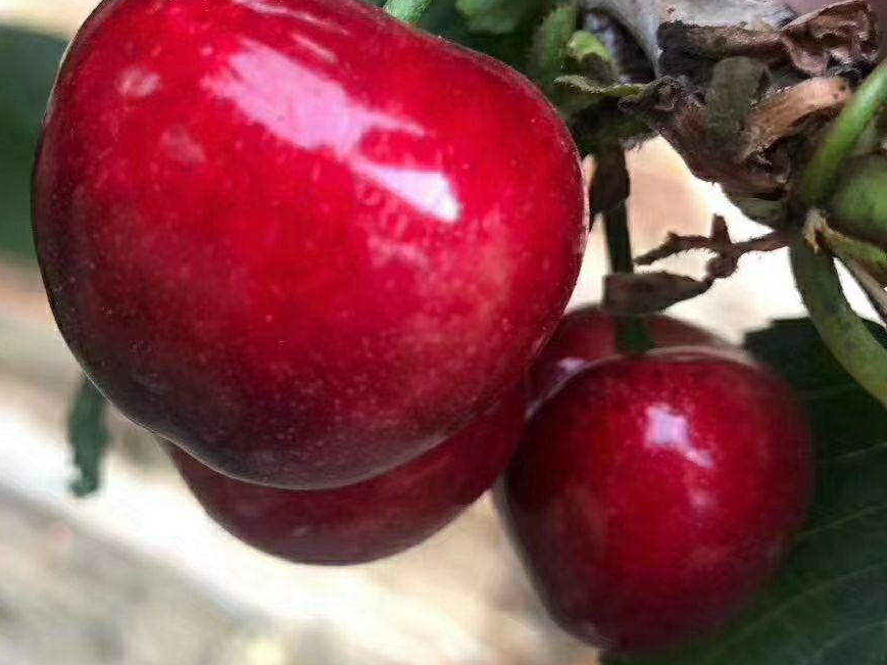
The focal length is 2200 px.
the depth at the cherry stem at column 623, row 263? 0.154 meters.
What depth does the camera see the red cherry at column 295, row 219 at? 0.120 meters.
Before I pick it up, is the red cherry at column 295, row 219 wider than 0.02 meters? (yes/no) Yes.
